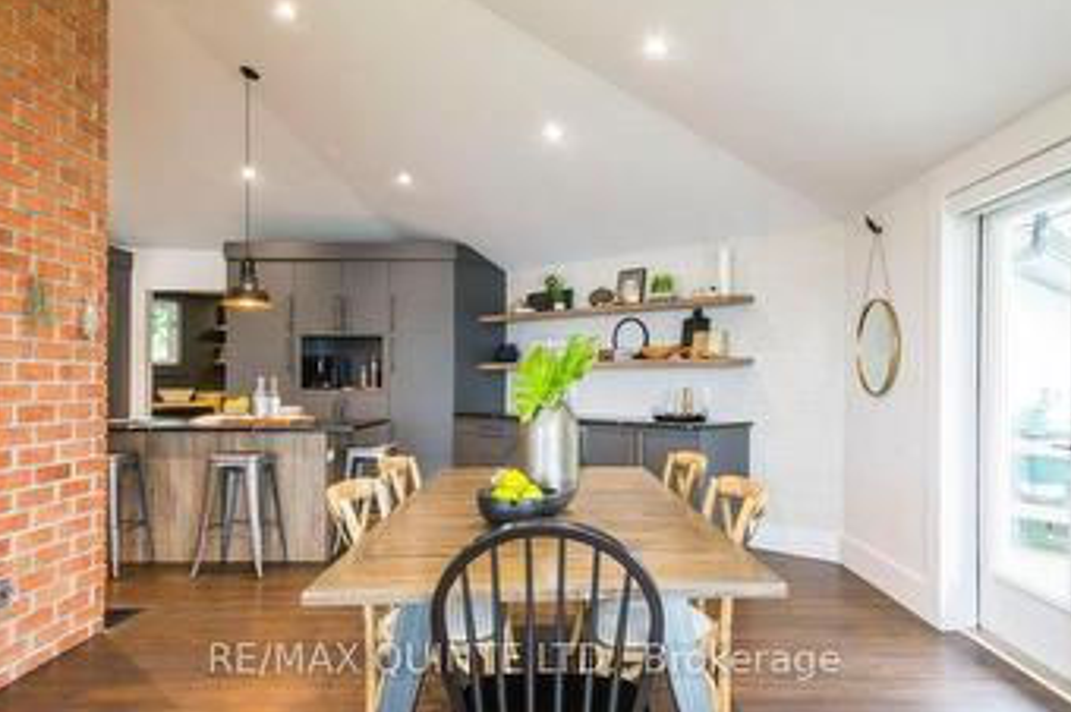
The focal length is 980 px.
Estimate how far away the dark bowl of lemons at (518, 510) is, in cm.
282.8
